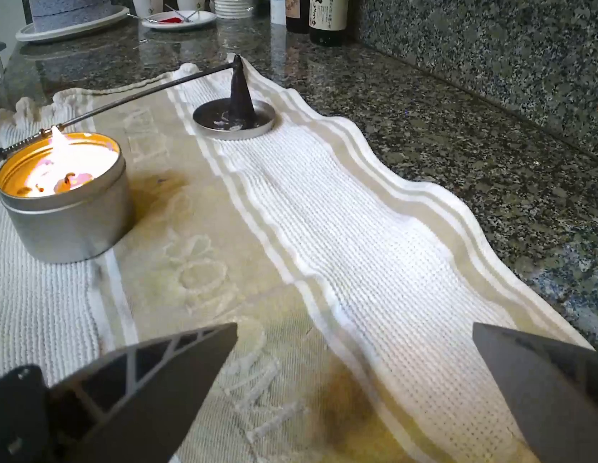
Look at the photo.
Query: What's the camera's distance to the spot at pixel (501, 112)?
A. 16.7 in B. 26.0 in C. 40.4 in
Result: A.
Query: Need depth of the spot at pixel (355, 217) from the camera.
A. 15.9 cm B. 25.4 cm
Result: B.
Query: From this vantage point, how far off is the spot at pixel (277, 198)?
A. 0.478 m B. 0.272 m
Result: B.
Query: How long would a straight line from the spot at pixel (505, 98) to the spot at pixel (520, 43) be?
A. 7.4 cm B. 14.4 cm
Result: A.
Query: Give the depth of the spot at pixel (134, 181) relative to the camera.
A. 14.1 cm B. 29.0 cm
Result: B.
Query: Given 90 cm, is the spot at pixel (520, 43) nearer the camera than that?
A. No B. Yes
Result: B.
